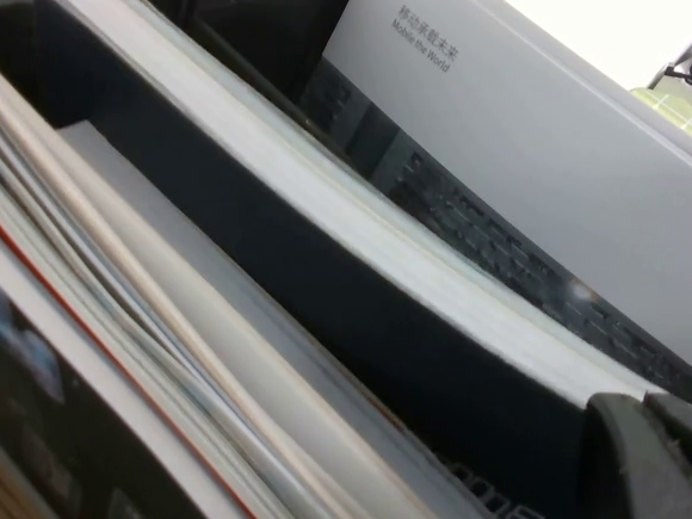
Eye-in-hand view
Q1. The point at x=690, y=458 is how far from the camera?
A1. 9.2 centimetres

Q2. Report the depth value at the point at x=672, y=476.
A2. 8.5 centimetres

Q3. Quick check: how far is the point at x=690, y=458 from the point at x=605, y=406?
A3. 1.9 centimetres

Q4. Need depth of the point at x=671, y=436 from the camera.
A4. 9.8 centimetres

Q5. Quick one: depth of the point at x=605, y=406?
A5. 11.0 centimetres

Q6. Can you estimate how far the point at x=671, y=436 is from the point at x=672, y=476?
A6. 1.5 centimetres

